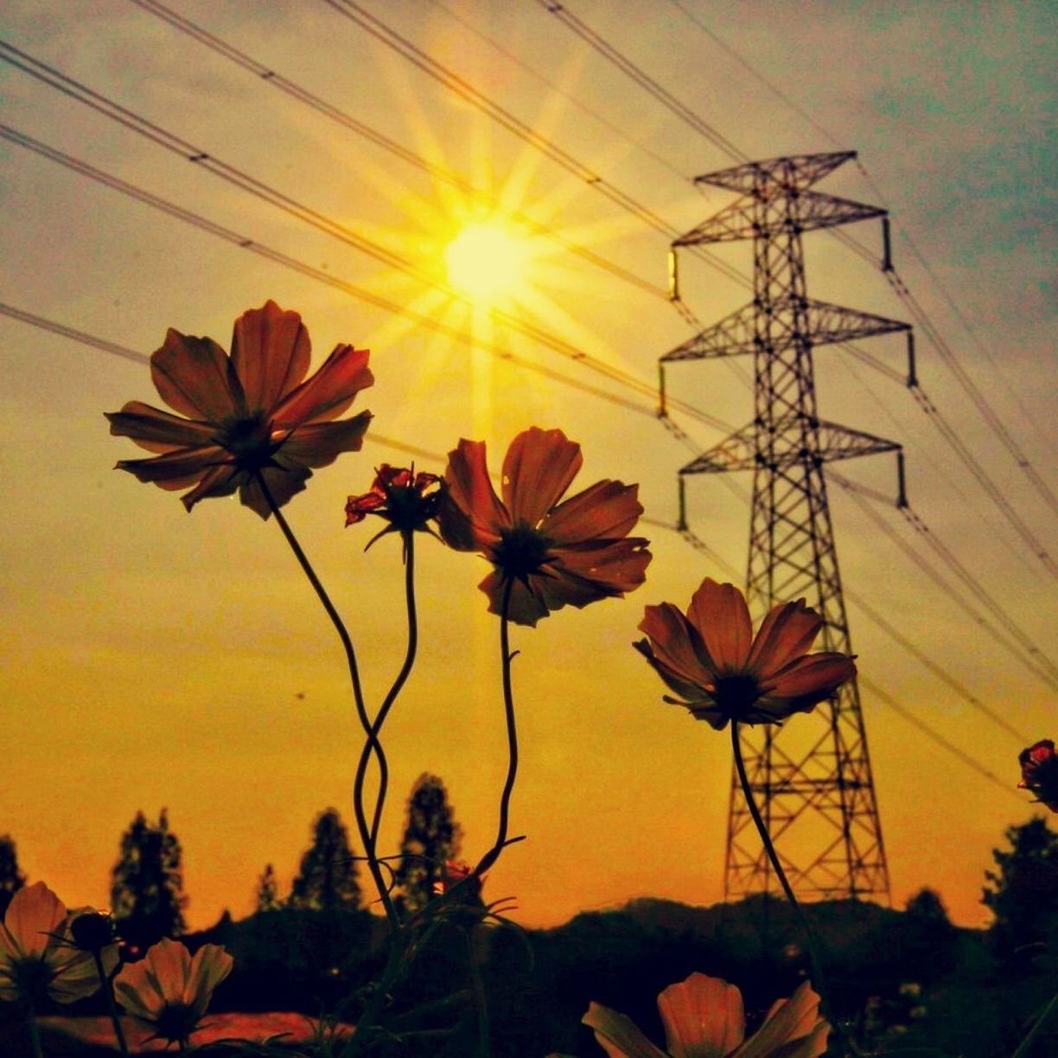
width of the orange flower at (245,411) in mm? Leave out the unit. 75
